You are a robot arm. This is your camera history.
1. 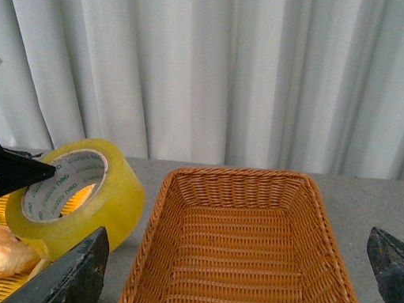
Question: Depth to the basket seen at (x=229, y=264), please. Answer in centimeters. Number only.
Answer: 42.4

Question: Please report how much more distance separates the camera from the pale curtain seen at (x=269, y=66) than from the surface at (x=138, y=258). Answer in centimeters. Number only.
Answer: 20.5

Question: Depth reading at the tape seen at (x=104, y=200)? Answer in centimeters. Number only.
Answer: 26.9

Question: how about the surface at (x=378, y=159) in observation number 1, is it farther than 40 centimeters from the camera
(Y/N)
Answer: Y.

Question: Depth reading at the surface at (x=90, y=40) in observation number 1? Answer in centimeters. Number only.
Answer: 56.4

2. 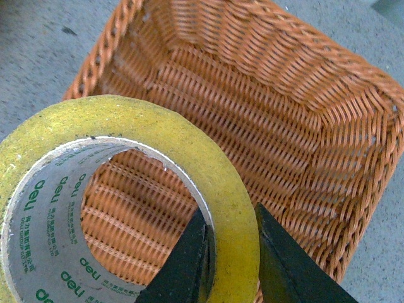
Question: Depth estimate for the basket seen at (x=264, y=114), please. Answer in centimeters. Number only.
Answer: 24.2

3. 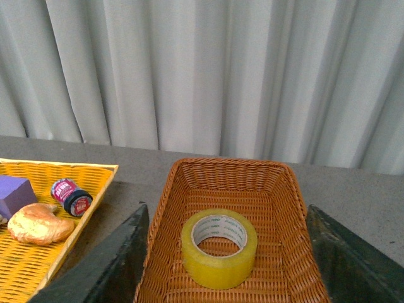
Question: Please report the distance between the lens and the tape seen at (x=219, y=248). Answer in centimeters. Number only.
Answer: 41.1

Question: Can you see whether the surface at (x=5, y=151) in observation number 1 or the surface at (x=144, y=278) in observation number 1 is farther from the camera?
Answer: surface at (x=144, y=278) in observation number 1

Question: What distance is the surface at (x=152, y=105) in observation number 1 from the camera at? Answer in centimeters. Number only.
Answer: 65.7

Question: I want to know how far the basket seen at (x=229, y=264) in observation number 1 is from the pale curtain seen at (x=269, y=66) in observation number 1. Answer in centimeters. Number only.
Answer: 35.1

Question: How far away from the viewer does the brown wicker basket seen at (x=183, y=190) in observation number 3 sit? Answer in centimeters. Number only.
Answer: 51.0

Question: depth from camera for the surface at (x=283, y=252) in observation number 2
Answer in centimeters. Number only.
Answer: 7.2

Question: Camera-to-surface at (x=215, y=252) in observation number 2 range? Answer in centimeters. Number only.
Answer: 8.3

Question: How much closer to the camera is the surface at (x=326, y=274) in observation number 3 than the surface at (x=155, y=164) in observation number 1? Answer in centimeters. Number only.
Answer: 59.7

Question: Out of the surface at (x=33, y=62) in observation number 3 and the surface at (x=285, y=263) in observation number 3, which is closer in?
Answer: surface at (x=285, y=263) in observation number 3

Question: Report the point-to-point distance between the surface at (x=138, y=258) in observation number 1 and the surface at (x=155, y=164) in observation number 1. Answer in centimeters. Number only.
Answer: 33.1

